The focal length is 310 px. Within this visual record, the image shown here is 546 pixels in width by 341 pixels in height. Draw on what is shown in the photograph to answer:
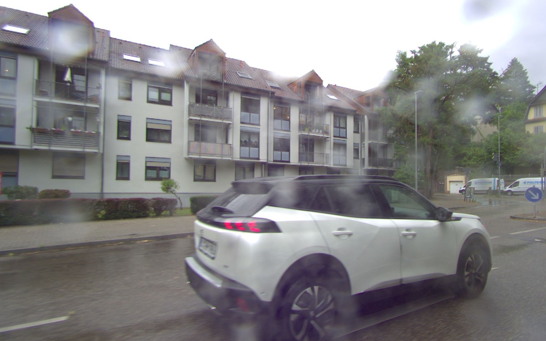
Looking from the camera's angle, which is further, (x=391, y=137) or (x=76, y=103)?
(x=391, y=137)

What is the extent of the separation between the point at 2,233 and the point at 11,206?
253 centimetres

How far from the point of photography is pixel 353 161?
3266 cm

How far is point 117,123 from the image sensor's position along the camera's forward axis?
21.5m

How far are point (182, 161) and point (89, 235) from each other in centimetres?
1464

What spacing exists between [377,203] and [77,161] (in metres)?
21.9

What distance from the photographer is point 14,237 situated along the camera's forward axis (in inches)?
330

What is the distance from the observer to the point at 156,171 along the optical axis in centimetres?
2247

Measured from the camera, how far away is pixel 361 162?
32953 mm

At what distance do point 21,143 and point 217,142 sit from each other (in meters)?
11.6

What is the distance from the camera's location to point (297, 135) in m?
29.3

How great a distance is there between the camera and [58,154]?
65.0 ft

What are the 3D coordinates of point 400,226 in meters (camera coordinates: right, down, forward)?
(1.36, 0.57, 3.24)

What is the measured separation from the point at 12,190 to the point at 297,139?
2099cm

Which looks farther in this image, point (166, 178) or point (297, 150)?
point (297, 150)

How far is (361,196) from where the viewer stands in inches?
124

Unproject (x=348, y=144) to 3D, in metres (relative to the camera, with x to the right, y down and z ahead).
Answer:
(7.65, -2.54, 31.04)

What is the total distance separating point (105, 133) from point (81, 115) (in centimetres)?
180

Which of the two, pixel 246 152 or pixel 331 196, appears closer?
pixel 331 196

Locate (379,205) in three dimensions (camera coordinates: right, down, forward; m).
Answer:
(1.11, 0.36, 3.16)

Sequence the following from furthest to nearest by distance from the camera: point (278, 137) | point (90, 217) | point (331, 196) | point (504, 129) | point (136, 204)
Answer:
point (504, 129), point (278, 137), point (136, 204), point (90, 217), point (331, 196)

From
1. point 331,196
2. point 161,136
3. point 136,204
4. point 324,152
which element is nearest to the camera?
point 331,196

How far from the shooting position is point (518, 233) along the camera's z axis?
12.3 meters
